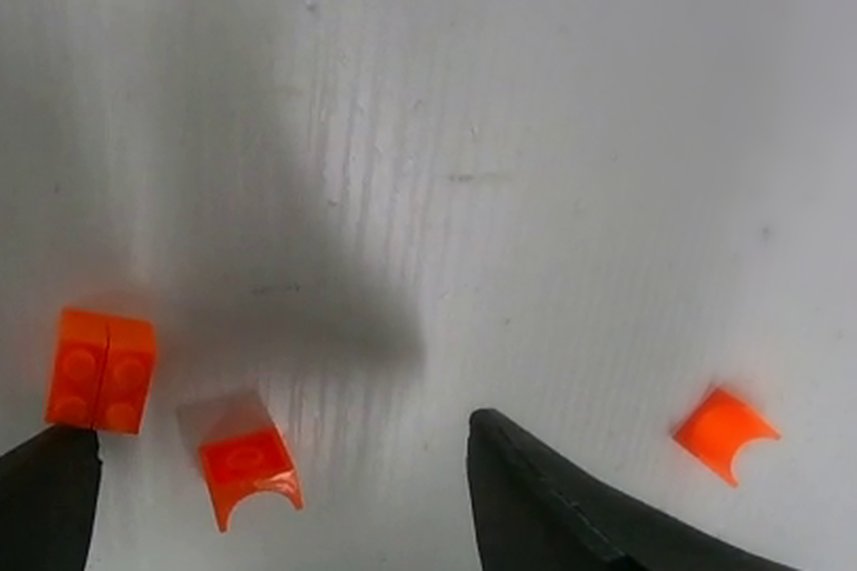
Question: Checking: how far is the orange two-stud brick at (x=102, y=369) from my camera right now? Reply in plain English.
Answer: The distance from the camera to the orange two-stud brick at (x=102, y=369) is 13.7 cm.

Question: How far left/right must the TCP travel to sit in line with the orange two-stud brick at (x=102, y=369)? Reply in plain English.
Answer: Seen from the wrist camera, the orange two-stud brick at (x=102, y=369) is offset from the fingertips by 2.9 cm left.

